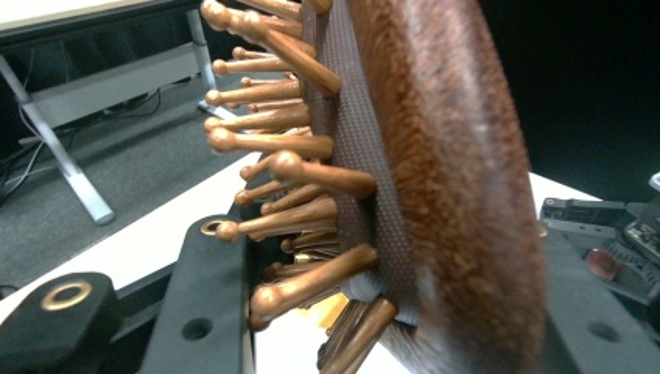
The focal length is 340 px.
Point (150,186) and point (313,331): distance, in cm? 132.3
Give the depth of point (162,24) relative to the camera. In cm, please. 160.6
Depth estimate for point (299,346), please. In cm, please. 32.8
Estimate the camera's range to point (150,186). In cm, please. 142.6
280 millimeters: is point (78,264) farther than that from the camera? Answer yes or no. yes
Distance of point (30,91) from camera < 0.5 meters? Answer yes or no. no
